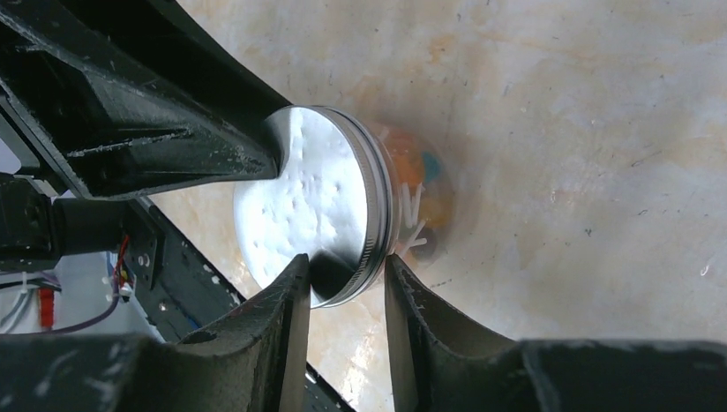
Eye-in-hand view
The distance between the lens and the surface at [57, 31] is 0.119 metres.
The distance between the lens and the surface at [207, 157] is 0.153 metres.
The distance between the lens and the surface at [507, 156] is 0.164 metres.
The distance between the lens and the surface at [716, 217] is 0.122 metres.
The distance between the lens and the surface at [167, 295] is 0.379 metres.
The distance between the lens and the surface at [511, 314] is 0.167 metres.
